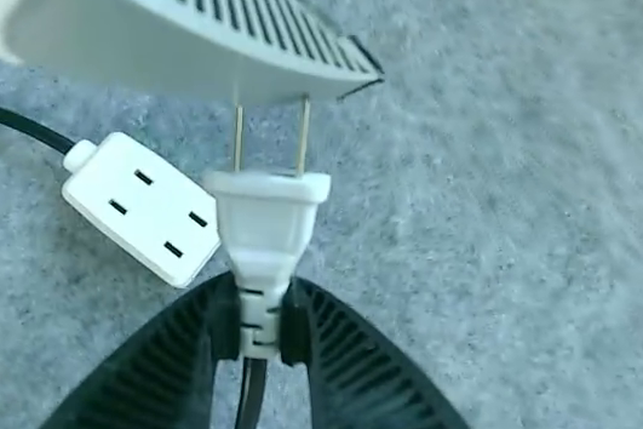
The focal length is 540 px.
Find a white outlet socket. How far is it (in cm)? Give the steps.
Location: (144, 209)
Opposite edges: (72, 148), (211, 256)
Size in pixels = sqrt((211 - 72)**2 + (256 - 148)**2) = 176 px
True size ~ 5.8 cm
Distance from the camera = focal length * true size / size in pixels = 540 * 5.8 / 176 = 17.8 cm
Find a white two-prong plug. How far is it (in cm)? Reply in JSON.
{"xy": [265, 219], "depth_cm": 11.2}
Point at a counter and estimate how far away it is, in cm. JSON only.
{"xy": [530, 204], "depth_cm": 20.5}
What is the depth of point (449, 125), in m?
0.209
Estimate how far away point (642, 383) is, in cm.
19.5
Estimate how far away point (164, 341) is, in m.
0.101
